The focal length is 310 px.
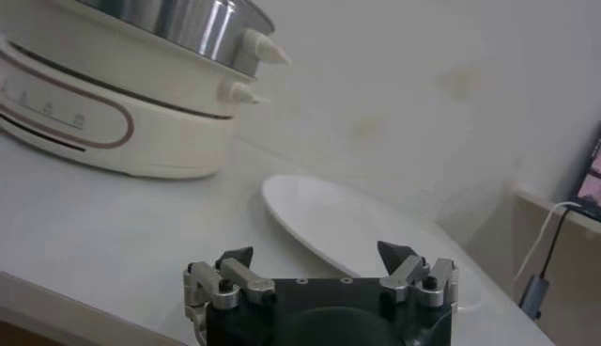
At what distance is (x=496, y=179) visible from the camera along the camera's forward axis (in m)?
0.75

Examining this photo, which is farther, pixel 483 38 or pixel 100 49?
pixel 483 38

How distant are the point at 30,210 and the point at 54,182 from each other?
0.177 feet

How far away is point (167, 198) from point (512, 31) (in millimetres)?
782

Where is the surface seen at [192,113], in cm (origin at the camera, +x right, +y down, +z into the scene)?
(-12.4, -7.3, 34.7)

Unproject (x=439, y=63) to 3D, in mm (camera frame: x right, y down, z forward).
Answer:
(309, -261, 698)

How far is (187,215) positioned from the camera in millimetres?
316

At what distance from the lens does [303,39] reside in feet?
2.35

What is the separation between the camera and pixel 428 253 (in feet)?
1.59

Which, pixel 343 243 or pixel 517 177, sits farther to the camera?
pixel 517 177

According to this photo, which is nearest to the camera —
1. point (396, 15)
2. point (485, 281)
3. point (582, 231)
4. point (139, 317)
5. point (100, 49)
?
point (139, 317)

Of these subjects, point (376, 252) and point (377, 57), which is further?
point (377, 57)

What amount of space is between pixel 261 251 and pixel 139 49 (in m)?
0.23

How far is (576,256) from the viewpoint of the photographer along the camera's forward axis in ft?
2.25

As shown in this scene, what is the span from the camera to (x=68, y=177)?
294 mm

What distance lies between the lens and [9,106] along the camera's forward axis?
0.30 metres

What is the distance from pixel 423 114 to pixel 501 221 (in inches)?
13.40

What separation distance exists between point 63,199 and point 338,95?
0.58 meters

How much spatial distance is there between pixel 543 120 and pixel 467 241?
33.5 cm

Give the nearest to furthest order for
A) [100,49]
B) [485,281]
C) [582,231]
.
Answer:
[100,49], [485,281], [582,231]

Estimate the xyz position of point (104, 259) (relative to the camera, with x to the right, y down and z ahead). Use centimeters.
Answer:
(-13.9, 5.6, 21.5)

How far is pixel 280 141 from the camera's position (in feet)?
2.45

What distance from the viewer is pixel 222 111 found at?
1.245 feet
